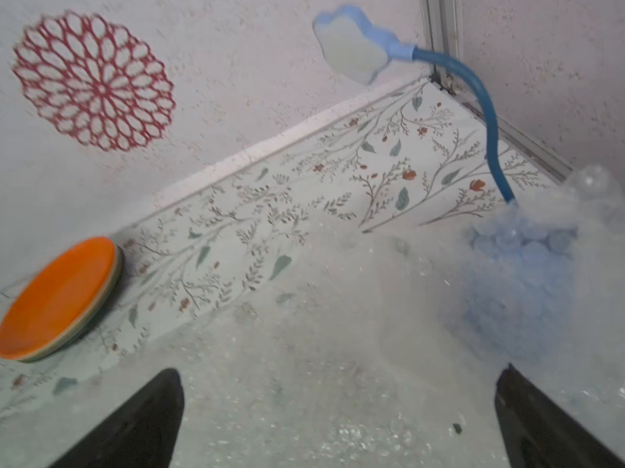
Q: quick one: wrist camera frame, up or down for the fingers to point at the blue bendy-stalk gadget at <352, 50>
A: up
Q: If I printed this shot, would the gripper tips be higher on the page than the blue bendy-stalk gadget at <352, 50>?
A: no
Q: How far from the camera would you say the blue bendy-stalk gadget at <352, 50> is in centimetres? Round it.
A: 19
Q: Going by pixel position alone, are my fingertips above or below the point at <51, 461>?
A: above
